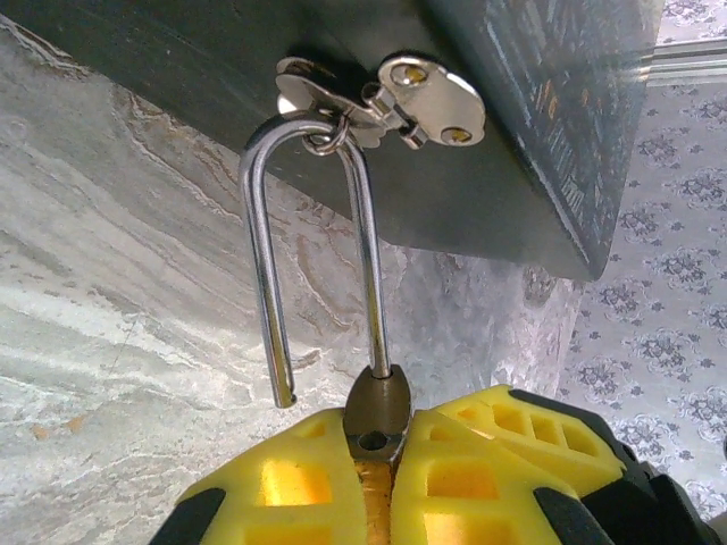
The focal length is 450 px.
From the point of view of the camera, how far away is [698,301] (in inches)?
22.38

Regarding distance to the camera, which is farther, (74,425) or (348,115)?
(74,425)

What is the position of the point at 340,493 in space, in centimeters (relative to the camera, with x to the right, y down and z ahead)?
(-0.4, 3.1, 6.2)

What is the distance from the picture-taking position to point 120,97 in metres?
0.107

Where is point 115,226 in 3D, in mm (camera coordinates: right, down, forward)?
(-64, -12, 112)

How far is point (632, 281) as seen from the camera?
61.3 centimetres

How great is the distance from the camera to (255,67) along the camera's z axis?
74 mm

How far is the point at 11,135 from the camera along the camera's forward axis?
0.092 metres

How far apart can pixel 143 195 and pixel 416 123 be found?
0.260 ft

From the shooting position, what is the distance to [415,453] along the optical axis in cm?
7.3

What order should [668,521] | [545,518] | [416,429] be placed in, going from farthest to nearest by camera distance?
[668,521]
[416,429]
[545,518]

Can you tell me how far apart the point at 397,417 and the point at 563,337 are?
1.620 ft

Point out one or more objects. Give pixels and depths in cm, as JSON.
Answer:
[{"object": "box hasp", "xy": [426, 97], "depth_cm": 6.5}]

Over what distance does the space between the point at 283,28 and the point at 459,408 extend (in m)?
0.110

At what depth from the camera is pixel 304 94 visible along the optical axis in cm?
7.2

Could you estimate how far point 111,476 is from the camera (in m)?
0.123

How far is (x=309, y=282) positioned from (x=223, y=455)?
68 millimetres

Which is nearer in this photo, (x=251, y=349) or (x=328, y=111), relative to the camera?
(x=328, y=111)
